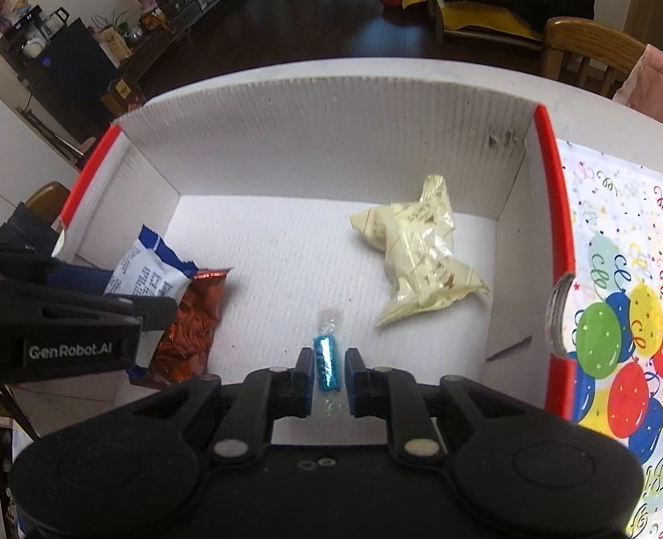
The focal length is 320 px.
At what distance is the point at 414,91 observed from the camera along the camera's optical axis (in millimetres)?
139

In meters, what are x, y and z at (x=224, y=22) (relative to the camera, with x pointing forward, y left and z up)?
(2.162, 0.942, 2.225)

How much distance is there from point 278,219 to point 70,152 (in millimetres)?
2218

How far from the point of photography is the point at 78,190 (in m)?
0.171

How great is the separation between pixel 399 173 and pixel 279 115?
82mm

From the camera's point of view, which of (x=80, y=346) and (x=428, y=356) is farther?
(x=428, y=356)

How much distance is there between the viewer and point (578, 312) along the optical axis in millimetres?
173

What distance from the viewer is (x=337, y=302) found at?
212 mm

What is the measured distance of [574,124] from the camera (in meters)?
0.231

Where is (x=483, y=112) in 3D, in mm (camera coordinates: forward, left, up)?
(135, -75, 79)

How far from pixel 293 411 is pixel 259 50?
226.8cm

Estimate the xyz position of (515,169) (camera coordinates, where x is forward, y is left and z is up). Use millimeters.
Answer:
(158, -105, 58)

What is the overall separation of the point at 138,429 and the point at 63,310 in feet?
0.191

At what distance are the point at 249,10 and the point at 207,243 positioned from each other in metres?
3.102

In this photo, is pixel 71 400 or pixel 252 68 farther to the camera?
pixel 252 68

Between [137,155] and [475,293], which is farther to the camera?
[137,155]

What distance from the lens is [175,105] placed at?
0.178m

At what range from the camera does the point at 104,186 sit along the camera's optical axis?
19.1 cm

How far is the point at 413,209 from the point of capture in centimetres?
17.7

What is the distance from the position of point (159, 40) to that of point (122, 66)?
1.557 feet

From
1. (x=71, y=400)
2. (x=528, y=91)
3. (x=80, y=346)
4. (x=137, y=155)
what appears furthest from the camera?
(x=528, y=91)

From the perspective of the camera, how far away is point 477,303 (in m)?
0.191

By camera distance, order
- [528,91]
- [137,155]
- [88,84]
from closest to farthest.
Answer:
[137,155]
[528,91]
[88,84]
